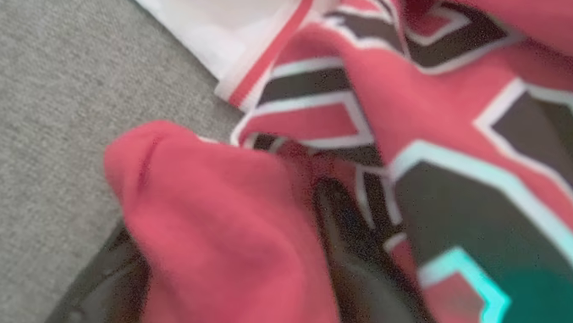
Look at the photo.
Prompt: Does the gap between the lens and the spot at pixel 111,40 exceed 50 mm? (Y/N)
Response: Y.

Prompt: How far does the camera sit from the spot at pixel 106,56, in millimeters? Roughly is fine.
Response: 107 mm.

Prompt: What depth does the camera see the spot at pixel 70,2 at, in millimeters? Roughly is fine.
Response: 111 mm.

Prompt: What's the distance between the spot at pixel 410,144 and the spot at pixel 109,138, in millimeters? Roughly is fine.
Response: 67 mm.

